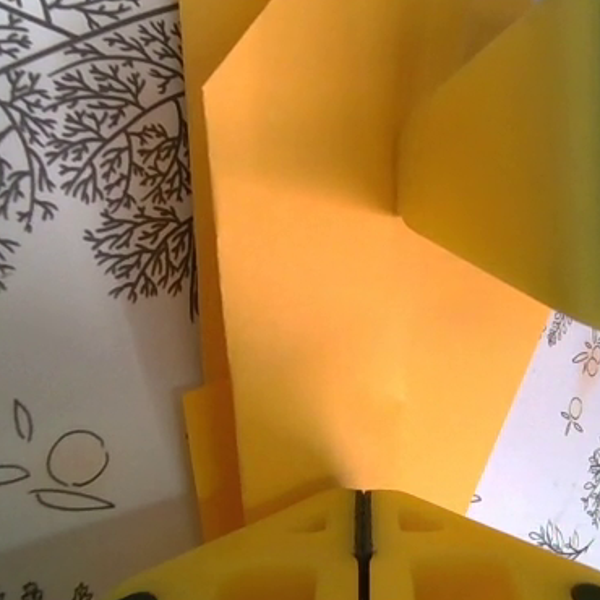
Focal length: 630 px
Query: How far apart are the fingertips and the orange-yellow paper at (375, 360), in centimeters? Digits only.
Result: 2.6
